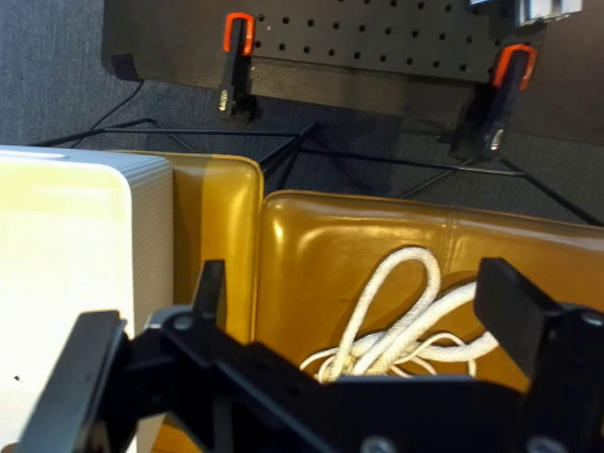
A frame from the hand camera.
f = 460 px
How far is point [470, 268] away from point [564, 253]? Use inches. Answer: 3.9in
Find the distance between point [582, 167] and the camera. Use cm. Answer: 124.8cm
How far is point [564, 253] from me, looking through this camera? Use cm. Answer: 54.0cm
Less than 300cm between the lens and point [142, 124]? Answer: Yes
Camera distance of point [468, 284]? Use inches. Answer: 22.0in
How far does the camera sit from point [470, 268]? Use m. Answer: 0.557m
